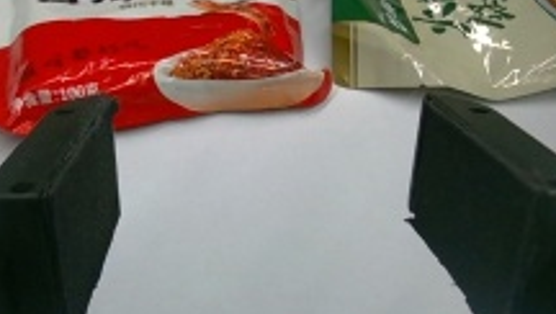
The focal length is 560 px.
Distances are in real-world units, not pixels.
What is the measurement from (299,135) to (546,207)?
0.17 m

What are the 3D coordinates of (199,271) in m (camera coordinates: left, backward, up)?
(0.028, -0.196, -0.041)

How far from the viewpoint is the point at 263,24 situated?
0.834ft

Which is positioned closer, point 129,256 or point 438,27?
point 129,256

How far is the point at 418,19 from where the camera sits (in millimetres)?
290

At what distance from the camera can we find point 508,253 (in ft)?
0.28

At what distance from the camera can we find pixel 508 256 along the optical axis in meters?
0.09

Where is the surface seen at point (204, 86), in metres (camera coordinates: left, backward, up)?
(0.031, -0.235, 0.030)

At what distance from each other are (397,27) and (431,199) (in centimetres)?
18.1

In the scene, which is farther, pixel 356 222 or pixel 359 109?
pixel 359 109

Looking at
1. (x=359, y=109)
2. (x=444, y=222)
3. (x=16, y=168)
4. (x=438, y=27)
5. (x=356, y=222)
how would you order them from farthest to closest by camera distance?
(x=438, y=27) → (x=359, y=109) → (x=356, y=222) → (x=444, y=222) → (x=16, y=168)

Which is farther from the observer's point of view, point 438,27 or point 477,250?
point 438,27

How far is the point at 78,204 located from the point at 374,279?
13.7 centimetres

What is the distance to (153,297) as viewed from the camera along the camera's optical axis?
18.8 cm

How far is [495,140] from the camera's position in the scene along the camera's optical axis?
3.64 inches

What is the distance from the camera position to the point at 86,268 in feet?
0.29

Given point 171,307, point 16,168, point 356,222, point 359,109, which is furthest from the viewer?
point 359,109

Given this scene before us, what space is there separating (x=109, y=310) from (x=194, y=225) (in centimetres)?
4.4

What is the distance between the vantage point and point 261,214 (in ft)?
0.70

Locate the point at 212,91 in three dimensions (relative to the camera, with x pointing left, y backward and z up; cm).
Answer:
(2.8, -23.6, 2.8)

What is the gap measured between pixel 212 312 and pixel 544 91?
18.7cm

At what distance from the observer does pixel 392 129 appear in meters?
0.25

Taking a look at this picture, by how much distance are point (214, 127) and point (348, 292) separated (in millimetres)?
89
